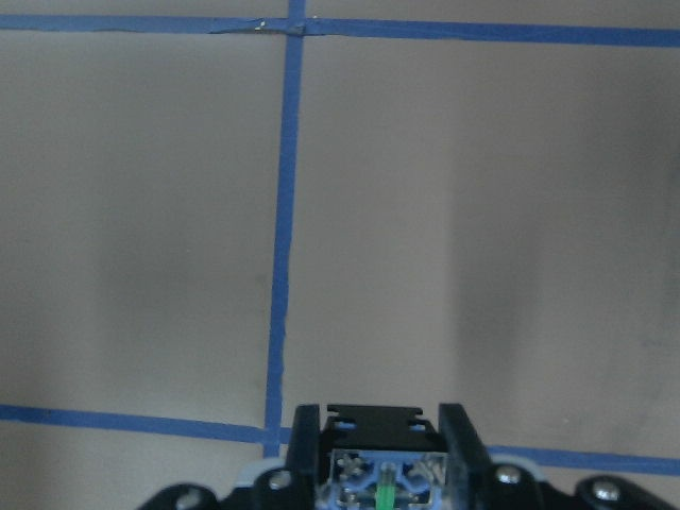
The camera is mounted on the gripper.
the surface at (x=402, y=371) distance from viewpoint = 282 millimetres.
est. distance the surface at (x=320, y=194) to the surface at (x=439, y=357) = 115 millimetres.
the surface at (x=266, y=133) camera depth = 285 millimetres.
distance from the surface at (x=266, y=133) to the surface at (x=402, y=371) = 158 millimetres.
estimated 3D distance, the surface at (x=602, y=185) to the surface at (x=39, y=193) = 327 millimetres.
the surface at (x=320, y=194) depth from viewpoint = 284 millimetres.
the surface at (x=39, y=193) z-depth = 296 millimetres.
